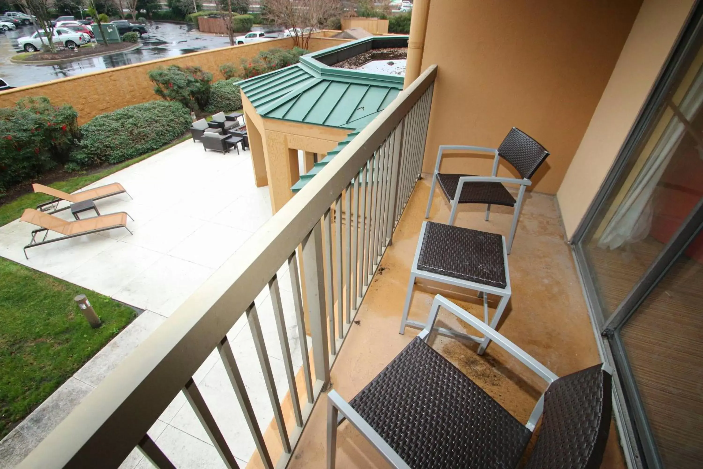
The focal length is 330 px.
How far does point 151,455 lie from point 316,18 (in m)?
22.4

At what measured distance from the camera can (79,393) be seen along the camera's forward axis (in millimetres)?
4336

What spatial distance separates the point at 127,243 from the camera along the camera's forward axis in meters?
7.01

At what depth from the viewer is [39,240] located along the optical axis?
702 centimetres

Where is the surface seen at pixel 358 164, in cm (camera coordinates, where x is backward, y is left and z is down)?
(-139, -3, -30)

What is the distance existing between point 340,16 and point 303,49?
22.6 feet

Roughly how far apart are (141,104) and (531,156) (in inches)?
532

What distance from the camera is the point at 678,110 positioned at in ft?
5.84

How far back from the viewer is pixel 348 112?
516 cm

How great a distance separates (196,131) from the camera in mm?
11352

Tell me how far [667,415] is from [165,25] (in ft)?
129

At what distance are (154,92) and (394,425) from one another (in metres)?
15.1

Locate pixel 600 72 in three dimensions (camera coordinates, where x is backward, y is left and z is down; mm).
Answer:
(-2809, -2113, -1374)

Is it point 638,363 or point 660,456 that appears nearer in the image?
point 660,456

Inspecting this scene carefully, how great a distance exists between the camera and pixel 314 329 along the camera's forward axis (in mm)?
1382

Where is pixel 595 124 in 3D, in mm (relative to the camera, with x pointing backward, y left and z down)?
(-2865, -2107, -949)

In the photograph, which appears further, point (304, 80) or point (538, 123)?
point (304, 80)

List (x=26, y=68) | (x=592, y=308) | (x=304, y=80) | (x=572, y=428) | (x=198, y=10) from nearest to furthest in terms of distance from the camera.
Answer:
(x=572, y=428)
(x=592, y=308)
(x=304, y=80)
(x=26, y=68)
(x=198, y=10)

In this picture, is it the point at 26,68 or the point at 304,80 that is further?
the point at 26,68

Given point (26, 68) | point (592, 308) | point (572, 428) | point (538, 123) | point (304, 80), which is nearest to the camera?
point (572, 428)

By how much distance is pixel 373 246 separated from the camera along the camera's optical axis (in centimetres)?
213

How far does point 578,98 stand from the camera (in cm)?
296

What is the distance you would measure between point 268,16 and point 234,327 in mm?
21630
